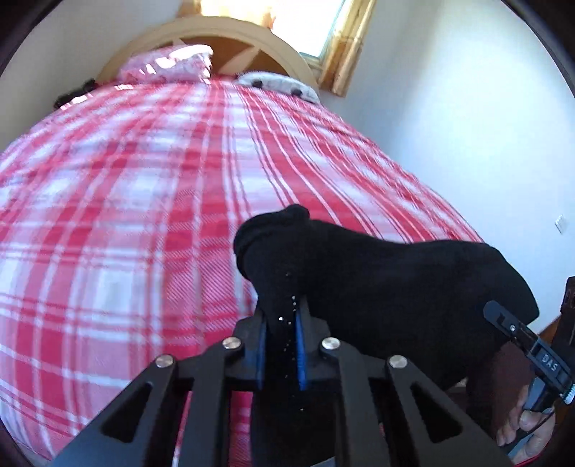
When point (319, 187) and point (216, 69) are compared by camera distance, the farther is point (216, 69).
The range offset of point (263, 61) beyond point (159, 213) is 100 centimetres.
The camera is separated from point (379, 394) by 6 centimetres.
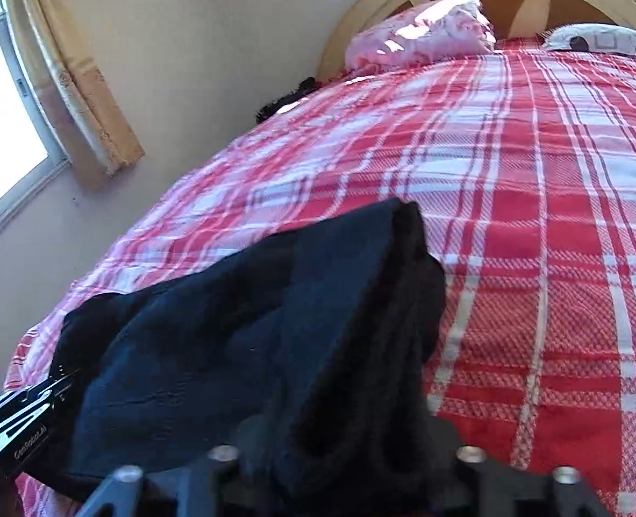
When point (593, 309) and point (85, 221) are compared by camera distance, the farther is point (85, 221).
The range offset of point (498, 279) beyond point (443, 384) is 3 centimetres.
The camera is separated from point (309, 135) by 51 centimetres.
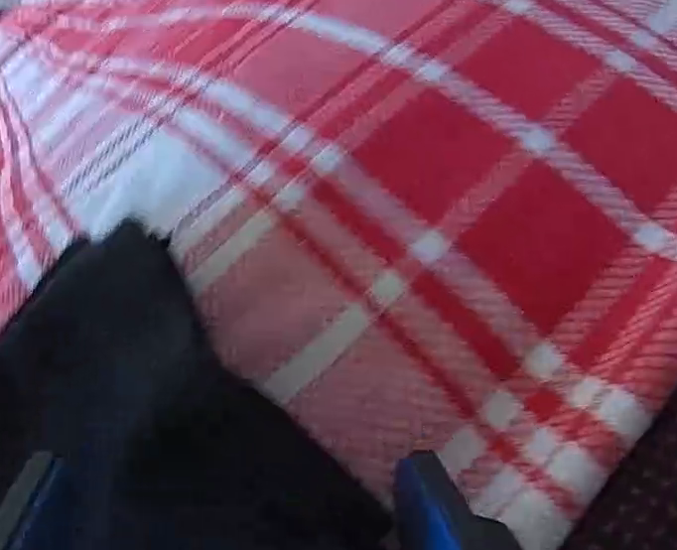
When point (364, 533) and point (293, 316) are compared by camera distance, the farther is point (293, 316).
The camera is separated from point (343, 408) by 12 centimetres.
